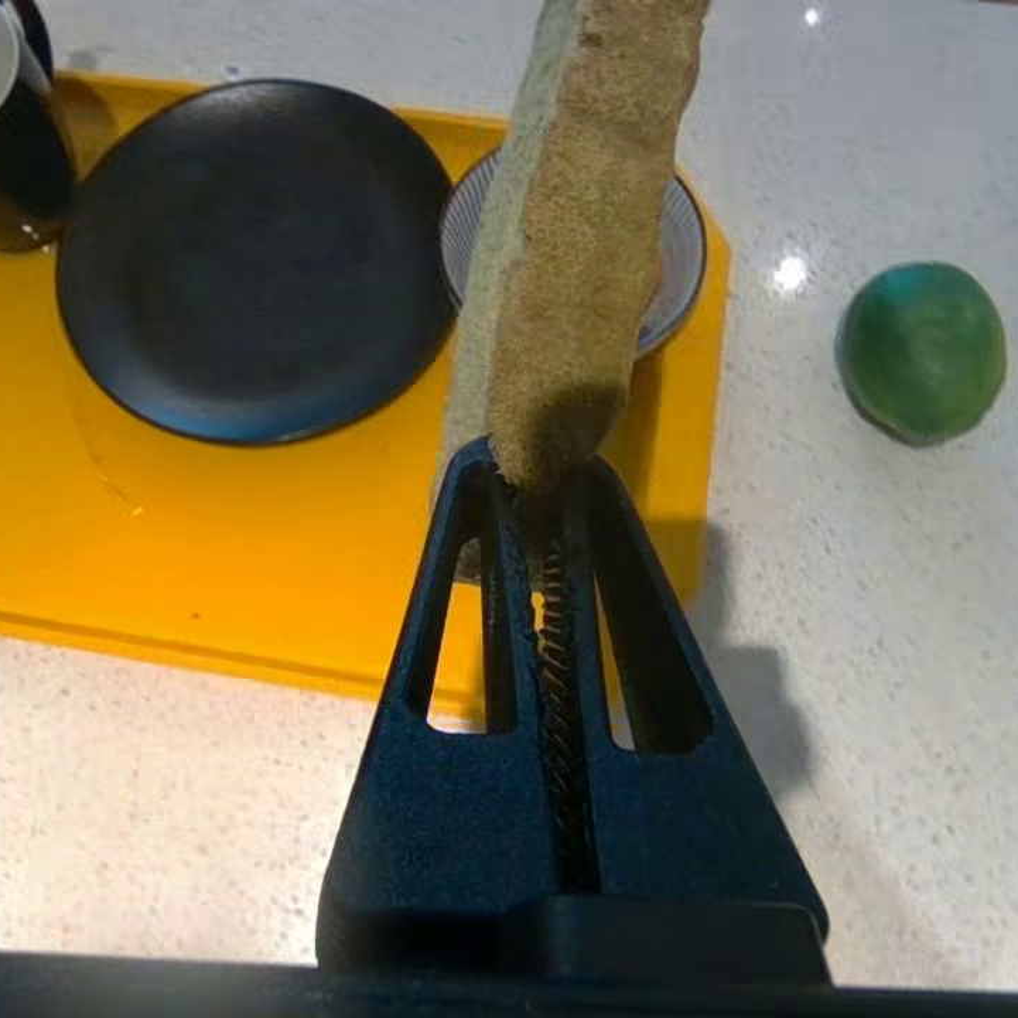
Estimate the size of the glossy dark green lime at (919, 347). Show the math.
Real span ≈ 8.1 cm
Edge pixels: (882, 272), (963, 434)
Span in pixels = √((963 − 882)² + (434 − 272)²) = 181 px
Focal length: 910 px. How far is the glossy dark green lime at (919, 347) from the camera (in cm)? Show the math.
Depth = focal length × real span / span in pixels = 910 × 8.1 / 181 = 40.7 cm
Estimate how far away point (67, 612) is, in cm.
43.2
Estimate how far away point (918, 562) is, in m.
0.42
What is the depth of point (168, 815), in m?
0.41
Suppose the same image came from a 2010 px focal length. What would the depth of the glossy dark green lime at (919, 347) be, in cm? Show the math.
Depth = focal length × real span / span in pixels = 2010 × 8.1 / 181 = 90.0 cm
